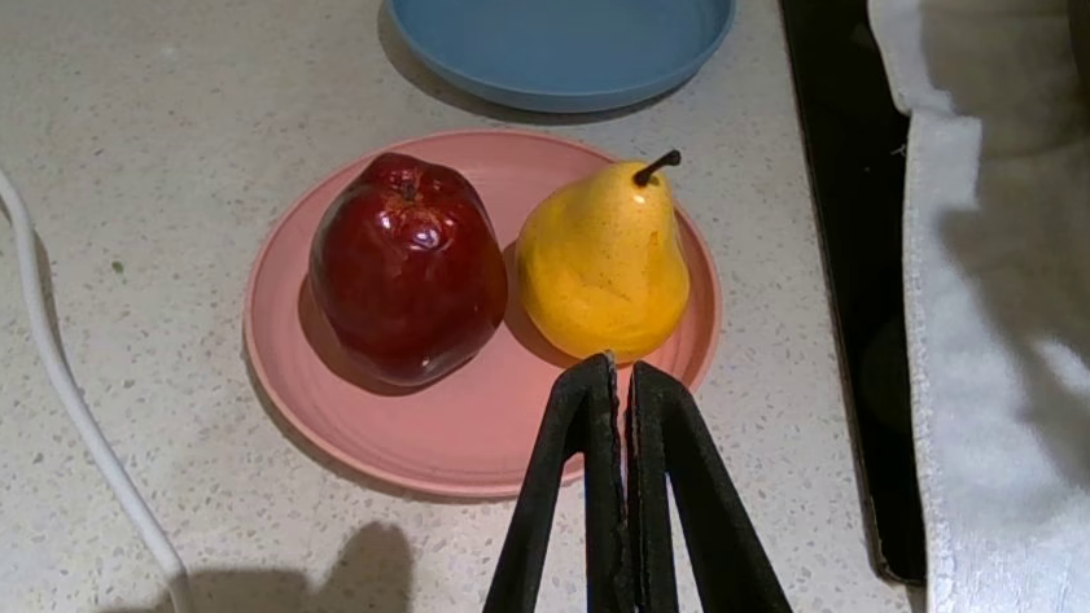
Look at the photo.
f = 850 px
<question>Let me know the depth of the red apple. A rough figure will do.</question>
<answer>29cm</answer>
<question>Edge to edge, how wide is the red apple? A rough figure will do.</question>
<answer>7cm</answer>
<question>How far does the camera sit from the yellow fruit? A rough figure will do.</question>
<answer>31cm</answer>
